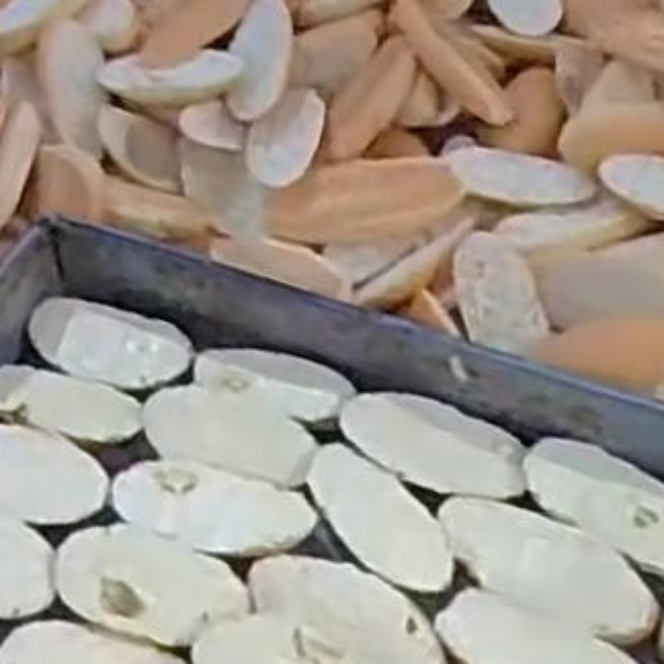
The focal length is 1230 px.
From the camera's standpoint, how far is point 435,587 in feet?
1.745

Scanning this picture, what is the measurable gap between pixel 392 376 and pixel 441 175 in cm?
12.8

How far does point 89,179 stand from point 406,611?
0.265 metres

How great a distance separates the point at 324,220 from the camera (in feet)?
2.059

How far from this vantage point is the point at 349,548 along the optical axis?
21.29 inches

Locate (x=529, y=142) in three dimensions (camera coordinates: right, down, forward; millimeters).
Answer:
(107, -103, 675)

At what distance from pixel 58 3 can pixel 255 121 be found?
153 millimetres

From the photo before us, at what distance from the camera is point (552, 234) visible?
24.75 inches

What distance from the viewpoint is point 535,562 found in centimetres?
53.5

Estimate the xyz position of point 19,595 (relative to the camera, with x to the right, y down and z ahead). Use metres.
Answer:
(-0.132, 0.111, 0.525)

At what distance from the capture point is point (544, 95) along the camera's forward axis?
681mm

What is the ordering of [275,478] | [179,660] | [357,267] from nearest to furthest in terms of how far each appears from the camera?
1. [179,660]
2. [275,478]
3. [357,267]

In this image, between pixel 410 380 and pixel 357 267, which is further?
pixel 357 267

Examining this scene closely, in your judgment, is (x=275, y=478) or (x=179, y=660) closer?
(x=179, y=660)

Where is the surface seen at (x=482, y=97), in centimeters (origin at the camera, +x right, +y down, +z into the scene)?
(8.1, -12.7, 66.6)

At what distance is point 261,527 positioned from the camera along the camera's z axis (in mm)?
549

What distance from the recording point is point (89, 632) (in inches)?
20.35

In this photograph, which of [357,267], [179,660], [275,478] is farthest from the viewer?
[357,267]

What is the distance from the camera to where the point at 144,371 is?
603 mm

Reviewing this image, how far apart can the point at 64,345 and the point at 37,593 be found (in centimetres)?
13.8

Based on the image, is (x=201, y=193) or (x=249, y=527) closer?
(x=249, y=527)

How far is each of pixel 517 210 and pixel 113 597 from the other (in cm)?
28.5

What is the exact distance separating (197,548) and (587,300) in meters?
0.210
